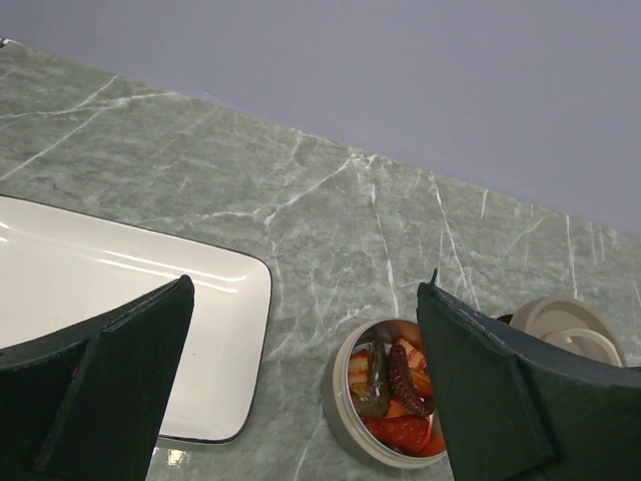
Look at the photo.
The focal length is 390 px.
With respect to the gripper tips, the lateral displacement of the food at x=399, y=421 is 6.9cm to the right.
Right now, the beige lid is 29.8cm from the gripper tips.
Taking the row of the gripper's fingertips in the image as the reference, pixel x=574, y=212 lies above it.
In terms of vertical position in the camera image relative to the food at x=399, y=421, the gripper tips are further up.
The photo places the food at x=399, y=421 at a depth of 30.7cm.
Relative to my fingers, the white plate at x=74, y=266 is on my left.
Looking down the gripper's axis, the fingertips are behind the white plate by 9.9cm.
